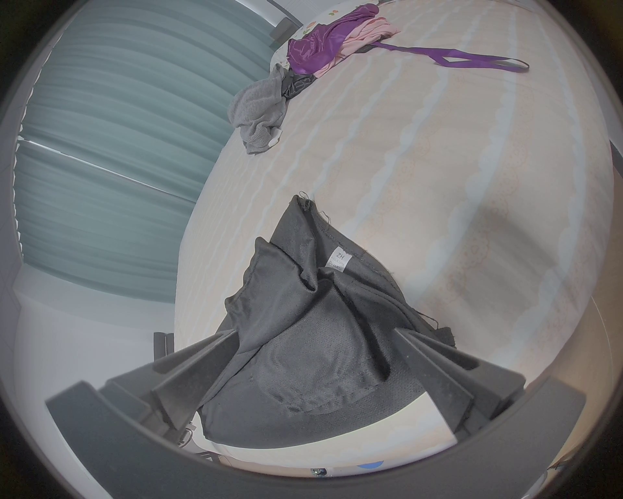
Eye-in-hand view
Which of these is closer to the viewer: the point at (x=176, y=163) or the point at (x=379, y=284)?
The point at (x=379, y=284).
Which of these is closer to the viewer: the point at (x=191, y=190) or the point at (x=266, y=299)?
The point at (x=266, y=299).
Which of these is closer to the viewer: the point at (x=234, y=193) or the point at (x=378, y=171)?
The point at (x=378, y=171).
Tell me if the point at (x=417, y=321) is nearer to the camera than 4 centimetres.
No.
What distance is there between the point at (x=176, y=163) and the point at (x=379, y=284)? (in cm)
171.5 centimetres.
